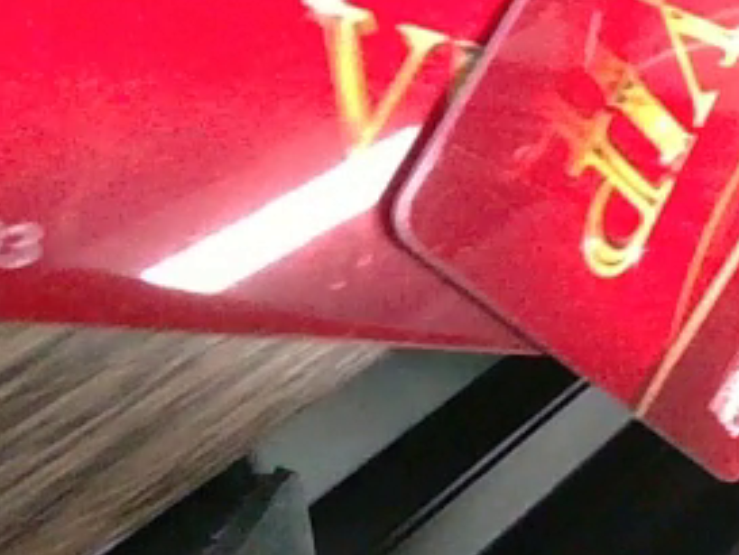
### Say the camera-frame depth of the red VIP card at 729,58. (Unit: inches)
3.8 in

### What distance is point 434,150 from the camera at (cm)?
8.2 cm

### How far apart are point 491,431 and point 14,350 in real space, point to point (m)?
0.052 m

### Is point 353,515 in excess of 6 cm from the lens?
yes

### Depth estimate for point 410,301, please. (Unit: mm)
84 mm

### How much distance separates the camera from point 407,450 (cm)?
10.4 cm

